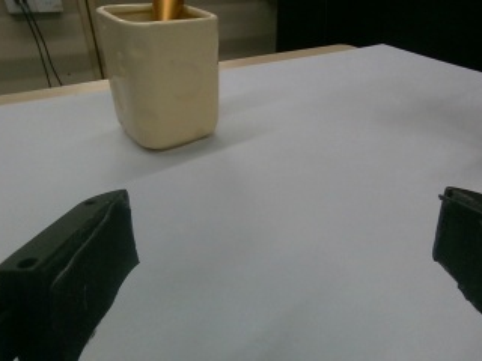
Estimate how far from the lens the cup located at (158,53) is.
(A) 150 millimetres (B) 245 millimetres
B
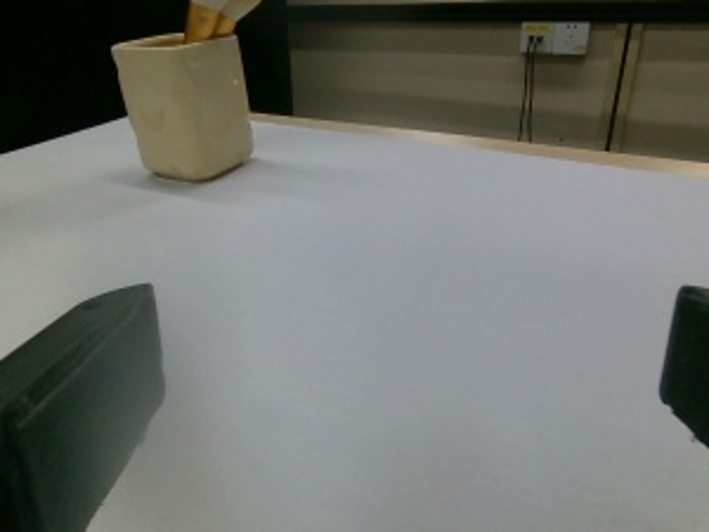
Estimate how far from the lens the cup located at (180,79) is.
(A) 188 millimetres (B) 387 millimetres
B
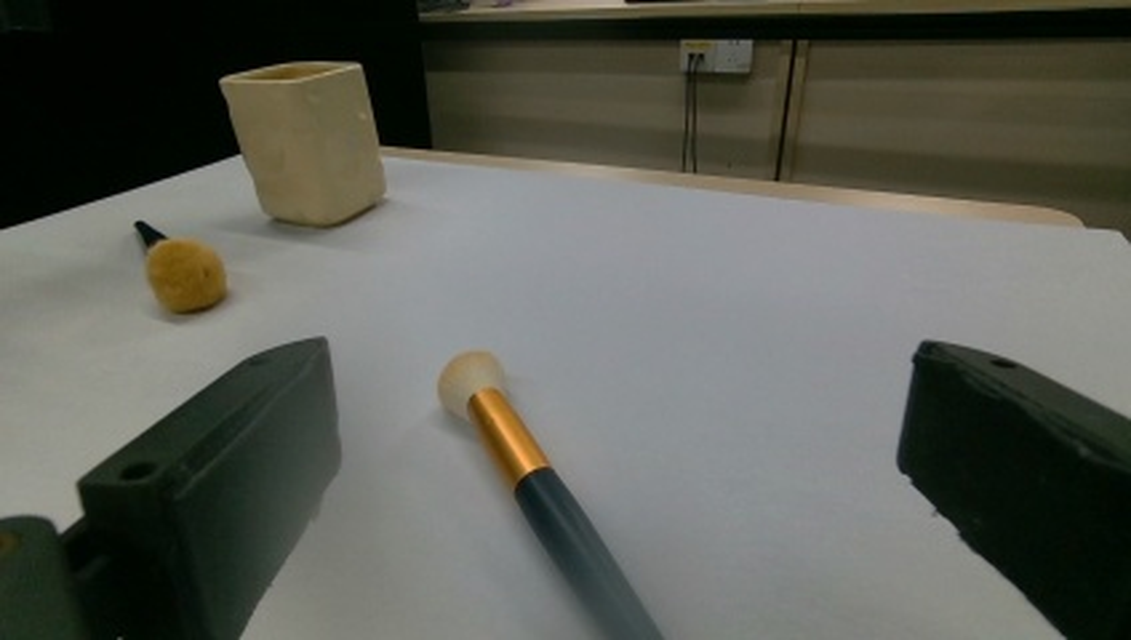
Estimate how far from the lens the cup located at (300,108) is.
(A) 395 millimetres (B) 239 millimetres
A
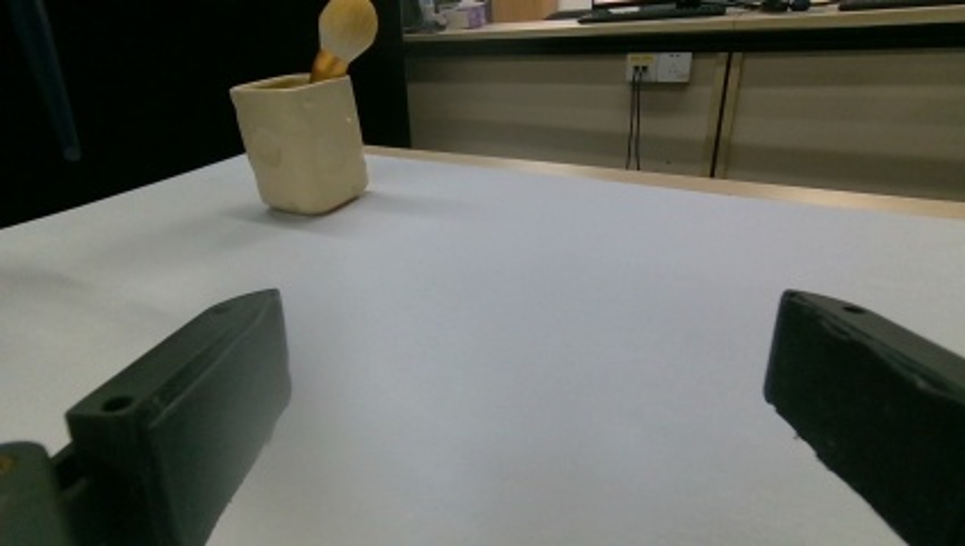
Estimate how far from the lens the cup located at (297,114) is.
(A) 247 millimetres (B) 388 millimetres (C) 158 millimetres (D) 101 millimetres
B
